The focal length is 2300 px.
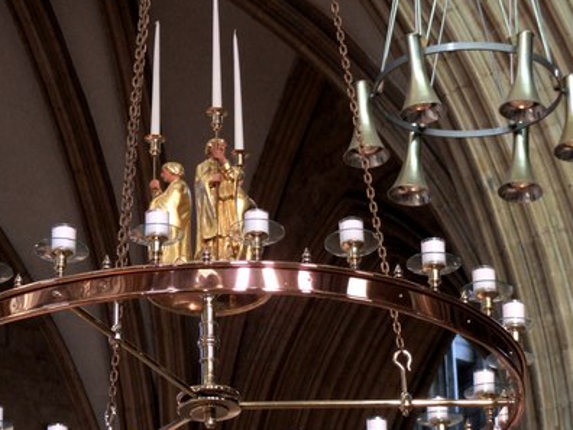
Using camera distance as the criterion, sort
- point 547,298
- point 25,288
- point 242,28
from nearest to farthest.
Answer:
point 25,288
point 547,298
point 242,28

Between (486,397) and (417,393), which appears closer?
(486,397)

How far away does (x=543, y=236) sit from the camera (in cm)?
1224

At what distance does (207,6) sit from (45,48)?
116cm

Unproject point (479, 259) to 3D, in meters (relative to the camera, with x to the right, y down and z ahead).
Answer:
(1.07, 0.25, 12.74)

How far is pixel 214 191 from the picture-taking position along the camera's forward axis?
9390mm

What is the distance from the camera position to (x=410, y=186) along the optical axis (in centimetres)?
908

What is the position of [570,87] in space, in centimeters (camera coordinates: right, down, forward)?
(110, -49, 897)

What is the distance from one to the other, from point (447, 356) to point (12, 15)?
29.6ft

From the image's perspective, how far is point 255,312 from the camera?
17068 mm

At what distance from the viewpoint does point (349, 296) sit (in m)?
8.57

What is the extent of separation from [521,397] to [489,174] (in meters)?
3.13

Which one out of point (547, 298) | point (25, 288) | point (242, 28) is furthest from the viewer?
point (242, 28)

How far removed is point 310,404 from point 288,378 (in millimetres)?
7976

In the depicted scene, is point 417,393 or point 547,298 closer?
point 547,298

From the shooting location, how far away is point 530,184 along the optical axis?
915 cm

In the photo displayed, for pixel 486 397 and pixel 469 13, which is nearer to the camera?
pixel 486 397

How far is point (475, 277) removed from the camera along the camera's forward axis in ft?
29.7

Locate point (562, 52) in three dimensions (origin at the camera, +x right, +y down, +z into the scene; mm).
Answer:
(1496, -879, 12542)

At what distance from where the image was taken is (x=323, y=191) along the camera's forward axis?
16582 millimetres

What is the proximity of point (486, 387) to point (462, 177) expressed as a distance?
3.05m

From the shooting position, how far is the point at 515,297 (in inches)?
480

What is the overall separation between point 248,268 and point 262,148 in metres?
7.99
